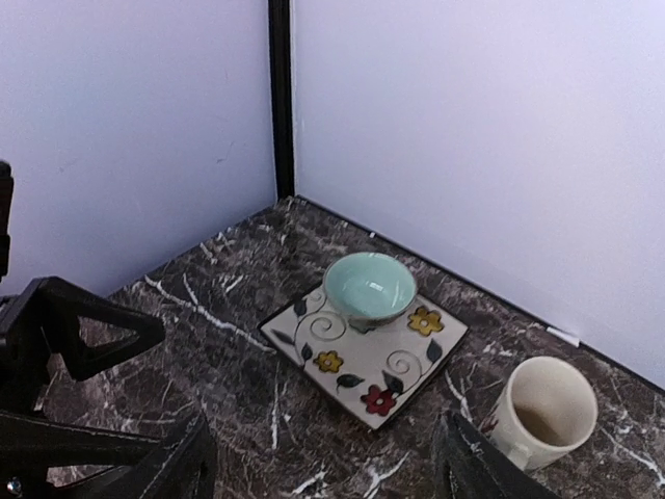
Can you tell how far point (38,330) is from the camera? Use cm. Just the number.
15.1
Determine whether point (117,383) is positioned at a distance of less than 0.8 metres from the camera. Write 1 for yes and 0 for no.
1
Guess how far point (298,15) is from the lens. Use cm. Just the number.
55.7
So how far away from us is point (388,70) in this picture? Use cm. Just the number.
50.3
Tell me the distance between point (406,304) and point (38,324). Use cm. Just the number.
37.4
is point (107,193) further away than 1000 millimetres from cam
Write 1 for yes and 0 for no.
0
